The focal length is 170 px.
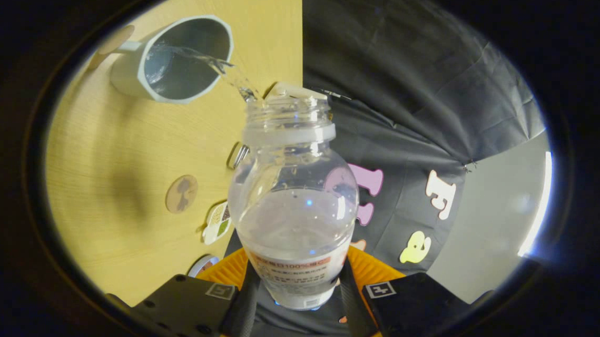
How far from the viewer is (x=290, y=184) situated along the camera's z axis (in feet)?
0.237

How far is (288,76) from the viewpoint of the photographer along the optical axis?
52.4 centimetres

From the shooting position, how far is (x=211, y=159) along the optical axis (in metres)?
0.317

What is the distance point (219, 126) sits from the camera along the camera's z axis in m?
0.305

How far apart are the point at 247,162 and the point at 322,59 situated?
36.60 inches

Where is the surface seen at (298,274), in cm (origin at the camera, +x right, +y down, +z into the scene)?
(-0.1, 6.3, 7.4)

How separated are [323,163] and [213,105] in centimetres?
27.1

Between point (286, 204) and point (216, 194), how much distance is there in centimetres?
38.9

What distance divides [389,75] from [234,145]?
80.8 centimetres

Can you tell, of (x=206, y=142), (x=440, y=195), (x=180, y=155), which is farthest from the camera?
(x=440, y=195)

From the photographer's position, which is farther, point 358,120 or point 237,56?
point 358,120

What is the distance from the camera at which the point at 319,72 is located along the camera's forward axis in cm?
81.6

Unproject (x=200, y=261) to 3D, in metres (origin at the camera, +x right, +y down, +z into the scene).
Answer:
(-0.294, 0.308, 0.371)

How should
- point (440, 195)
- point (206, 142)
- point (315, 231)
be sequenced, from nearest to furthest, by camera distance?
1. point (315, 231)
2. point (206, 142)
3. point (440, 195)

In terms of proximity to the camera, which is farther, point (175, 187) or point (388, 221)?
point (388, 221)

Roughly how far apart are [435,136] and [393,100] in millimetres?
401

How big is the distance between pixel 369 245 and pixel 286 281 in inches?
33.54

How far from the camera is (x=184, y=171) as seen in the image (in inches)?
9.62

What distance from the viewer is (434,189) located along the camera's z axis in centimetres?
85.2

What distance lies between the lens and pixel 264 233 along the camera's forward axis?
0.233ft

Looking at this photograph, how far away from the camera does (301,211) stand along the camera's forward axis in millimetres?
71

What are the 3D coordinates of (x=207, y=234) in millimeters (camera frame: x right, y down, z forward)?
(-241, 193, 372)

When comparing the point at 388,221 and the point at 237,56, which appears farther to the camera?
the point at 388,221
